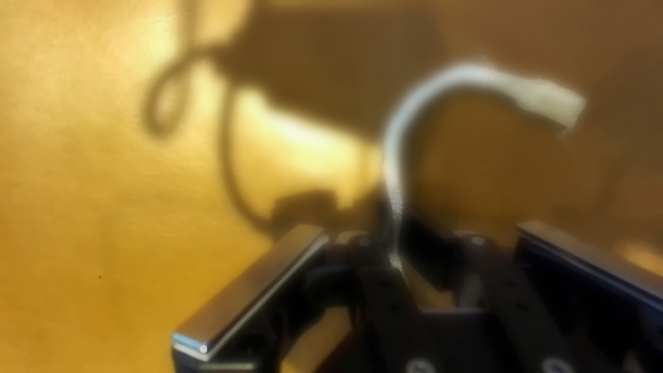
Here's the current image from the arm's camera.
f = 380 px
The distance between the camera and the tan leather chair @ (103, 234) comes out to 17.9 cm.
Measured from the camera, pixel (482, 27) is 14.1 cm away.
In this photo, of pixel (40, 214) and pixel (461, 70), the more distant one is pixel (40, 214).
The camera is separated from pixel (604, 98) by 14.0 cm.
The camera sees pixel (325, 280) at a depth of 11.1 cm.
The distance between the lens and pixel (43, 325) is 19.2 cm.
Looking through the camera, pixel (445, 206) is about 15.6 cm away.
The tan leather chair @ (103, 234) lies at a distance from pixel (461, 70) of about 17.3 cm.
